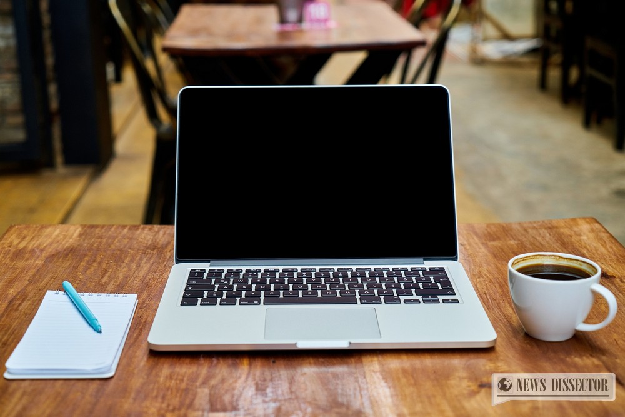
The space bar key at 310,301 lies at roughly 109.1 centimeters from the camera.
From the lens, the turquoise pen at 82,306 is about 107.3 centimeters away.
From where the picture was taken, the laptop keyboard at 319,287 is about 111.3 centimeters away.
